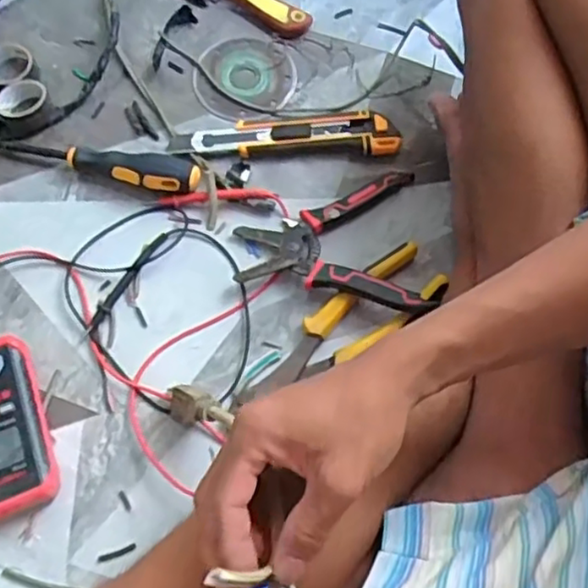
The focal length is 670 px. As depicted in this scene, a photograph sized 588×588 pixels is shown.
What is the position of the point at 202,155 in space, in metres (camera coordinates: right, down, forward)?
(-0.078, -0.121, 0.580)

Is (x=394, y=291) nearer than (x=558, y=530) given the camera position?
No

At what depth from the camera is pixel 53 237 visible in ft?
1.850

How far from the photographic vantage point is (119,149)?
0.578m

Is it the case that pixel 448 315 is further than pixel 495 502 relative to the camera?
No

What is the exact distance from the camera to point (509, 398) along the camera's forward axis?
44.2 centimetres

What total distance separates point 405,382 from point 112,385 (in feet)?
0.863

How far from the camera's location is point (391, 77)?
24.61 inches

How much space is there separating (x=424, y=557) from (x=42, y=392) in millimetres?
303

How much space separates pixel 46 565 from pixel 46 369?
13.6 centimetres

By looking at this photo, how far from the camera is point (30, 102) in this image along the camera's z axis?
1.984 ft

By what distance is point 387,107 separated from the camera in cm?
60.1

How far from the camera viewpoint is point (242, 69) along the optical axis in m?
0.611

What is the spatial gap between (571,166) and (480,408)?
17.1 centimetres

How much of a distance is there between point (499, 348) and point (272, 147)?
11.75 inches

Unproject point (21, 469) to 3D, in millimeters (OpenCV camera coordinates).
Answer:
(-185, 118, 491)

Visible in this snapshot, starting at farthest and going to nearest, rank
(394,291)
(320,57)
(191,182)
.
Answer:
(320,57), (191,182), (394,291)

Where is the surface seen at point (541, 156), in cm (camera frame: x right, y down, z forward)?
(16.3, -9.0, 42.3)

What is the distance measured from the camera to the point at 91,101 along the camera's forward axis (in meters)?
0.603

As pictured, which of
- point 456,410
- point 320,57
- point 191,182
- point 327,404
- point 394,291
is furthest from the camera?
point 320,57

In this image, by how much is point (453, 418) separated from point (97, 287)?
0.970 ft

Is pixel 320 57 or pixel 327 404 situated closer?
pixel 327 404

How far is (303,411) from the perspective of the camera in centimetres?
34.2
